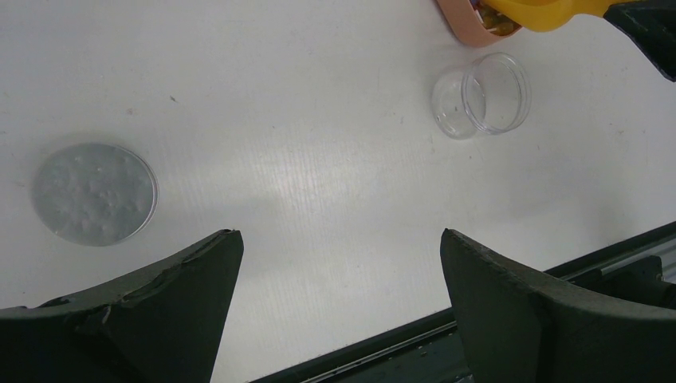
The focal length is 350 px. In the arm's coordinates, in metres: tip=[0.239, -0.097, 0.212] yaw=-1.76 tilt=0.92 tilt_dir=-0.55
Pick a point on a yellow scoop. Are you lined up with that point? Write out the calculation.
Yellow scoop: pixel (540, 15)
Where the gripper would land if it went straight down: (255, 207)
Error right in the image ≈ 0.258 m
Error up in the image ≈ 0.189 m
Image right, in the arm's axes = (cos(yaw), sin(yaw)) = (cos(-1.76), sin(-1.76)) = (-0.188, -0.982)
Image up, in the arm's axes = (-sin(yaw), cos(yaw)) = (0.982, -0.188)
Move = error right · image right + error up · image up = 0.258 · (-0.188, -0.982) + 0.189 · (0.982, -0.188) = (0.137, -0.289) m
New position = tip + move = (0.239, -0.097) + (0.137, -0.289) = (0.376, -0.386) m
Length of the move = √(0.137² + (-0.289)²) = 0.320 m
Lined up (within 0.02 m)? 0.320 ≥ 0.02, so no
